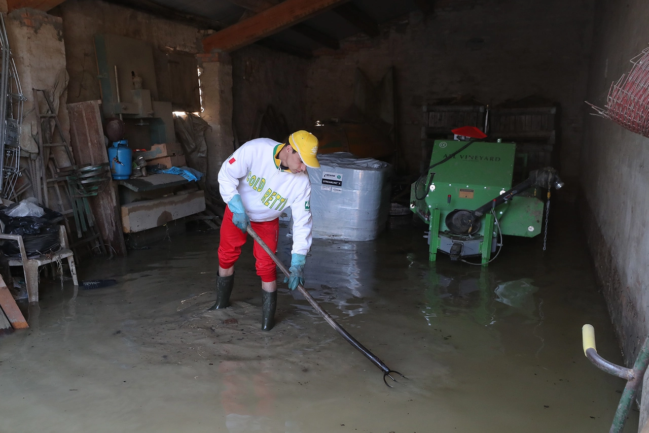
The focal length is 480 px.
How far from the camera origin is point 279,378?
9.11 feet

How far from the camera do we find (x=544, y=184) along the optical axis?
4332mm

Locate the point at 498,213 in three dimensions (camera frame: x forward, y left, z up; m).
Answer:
(4.73, -1.72, 0.03)

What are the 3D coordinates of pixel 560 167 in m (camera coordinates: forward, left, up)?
(9.28, -4.60, 0.95)

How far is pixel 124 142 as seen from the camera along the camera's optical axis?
513cm

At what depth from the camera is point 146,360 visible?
2.93m

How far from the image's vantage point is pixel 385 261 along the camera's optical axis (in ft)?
16.8

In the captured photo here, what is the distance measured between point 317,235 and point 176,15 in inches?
137

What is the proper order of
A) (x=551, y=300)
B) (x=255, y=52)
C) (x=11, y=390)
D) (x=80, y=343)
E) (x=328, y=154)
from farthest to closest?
(x=255, y=52), (x=328, y=154), (x=551, y=300), (x=80, y=343), (x=11, y=390)

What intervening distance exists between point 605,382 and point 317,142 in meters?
2.20

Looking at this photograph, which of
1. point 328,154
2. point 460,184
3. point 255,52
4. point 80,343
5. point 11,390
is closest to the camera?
point 11,390

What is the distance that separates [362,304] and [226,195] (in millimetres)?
1516

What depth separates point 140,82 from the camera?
558 cm

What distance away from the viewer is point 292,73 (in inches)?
391

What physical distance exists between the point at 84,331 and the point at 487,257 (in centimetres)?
373

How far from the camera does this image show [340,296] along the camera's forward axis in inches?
161

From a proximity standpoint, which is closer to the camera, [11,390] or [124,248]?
[11,390]

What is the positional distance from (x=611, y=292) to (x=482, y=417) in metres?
1.91

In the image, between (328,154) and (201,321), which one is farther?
(328,154)

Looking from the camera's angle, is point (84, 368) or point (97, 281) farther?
point (97, 281)

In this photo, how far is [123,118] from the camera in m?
5.59

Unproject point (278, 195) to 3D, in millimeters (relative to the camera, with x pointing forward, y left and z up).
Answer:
(3189, 307, 142)

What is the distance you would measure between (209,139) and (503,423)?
19.1 ft
